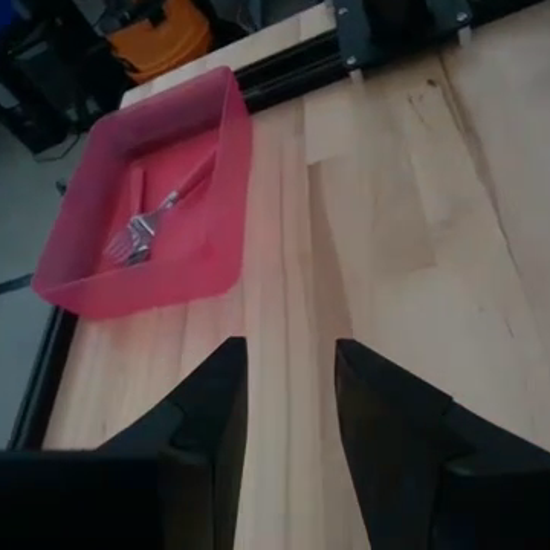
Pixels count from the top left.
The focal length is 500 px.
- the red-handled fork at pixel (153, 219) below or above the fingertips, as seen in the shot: Above.
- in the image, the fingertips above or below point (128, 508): Above.
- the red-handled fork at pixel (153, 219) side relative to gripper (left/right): Left.
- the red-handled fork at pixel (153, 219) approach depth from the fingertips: 16 inches.
